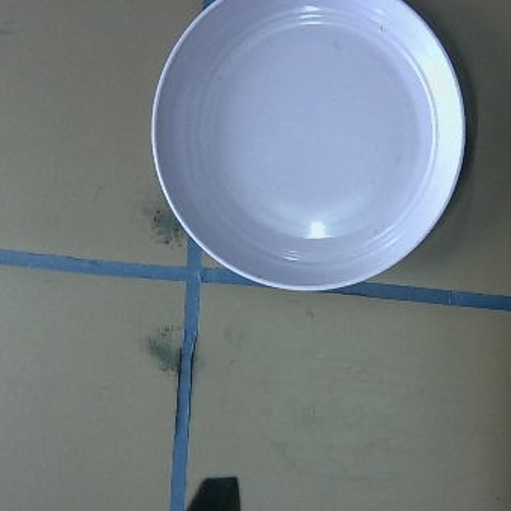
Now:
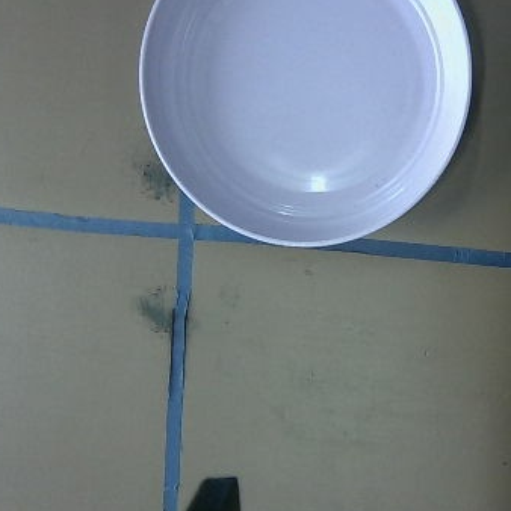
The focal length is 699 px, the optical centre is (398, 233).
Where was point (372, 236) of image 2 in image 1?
[371, 280]
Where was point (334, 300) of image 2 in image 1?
[335, 340]
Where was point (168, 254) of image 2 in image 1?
[176, 296]
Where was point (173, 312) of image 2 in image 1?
[180, 351]
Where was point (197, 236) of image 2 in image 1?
[204, 279]
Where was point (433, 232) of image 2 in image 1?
[428, 276]
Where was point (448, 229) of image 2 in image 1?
[443, 273]
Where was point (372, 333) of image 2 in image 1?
[371, 372]
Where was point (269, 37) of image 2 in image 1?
[275, 91]
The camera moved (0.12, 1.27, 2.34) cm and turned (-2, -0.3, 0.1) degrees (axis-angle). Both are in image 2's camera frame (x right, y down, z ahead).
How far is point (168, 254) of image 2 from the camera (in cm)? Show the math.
Same point in image 1: (176, 296)
Lens distortion: small
Without the rotation = (176, 296) rotated by (2, 0.3, -0.1) degrees = (181, 272)
Disparity in y = 272 - 254 = 18 px
Pixels from centre = 272 - 233 = 39 px
Depth = (focal length · move down - pixels from centre · move ahead) / disparity = (699 · 1.27 - 39 · 2.34) / 18 = (887.73 - 91.26) / 18 = 796.47 / 18 = 44.2 cm
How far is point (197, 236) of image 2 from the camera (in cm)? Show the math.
Same point in image 1: (204, 279)
Lens distortion: small
Without the rotation = (204, 279) rotated by (2, 0.3, -0.1) degrees = (208, 255)
Disparity in y = 255 - 236 = 19 px
Pixels from centre = 255 - 233 = 22 px
Depth = (focal length · move down - pixels from centre · move ahead) / disparity = (699 · 1.27 - 22 · 2.34) / 19 = (887.73 - 51.48) / 19 = 836.25 / 19 = 44.0 cm
